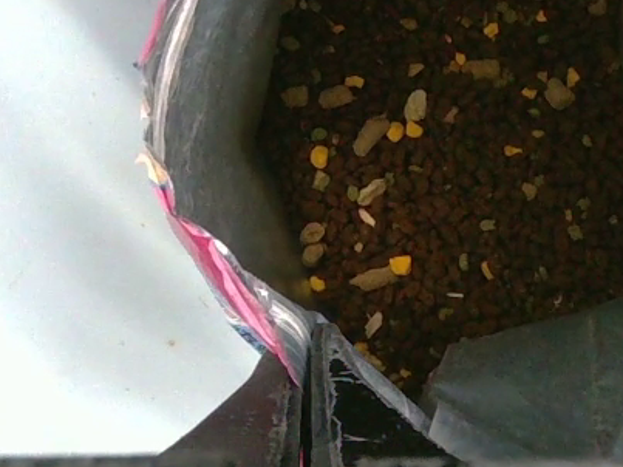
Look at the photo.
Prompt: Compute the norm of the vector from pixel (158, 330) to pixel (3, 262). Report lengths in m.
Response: 0.127 m

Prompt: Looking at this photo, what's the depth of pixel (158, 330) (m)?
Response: 0.462 m

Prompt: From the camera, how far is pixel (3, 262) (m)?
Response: 0.482 m

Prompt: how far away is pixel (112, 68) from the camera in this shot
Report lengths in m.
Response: 0.448 m

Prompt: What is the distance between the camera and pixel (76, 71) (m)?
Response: 0.454 m

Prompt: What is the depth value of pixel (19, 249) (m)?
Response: 0.479 m

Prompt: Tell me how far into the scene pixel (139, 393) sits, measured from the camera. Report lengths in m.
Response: 0.471 m

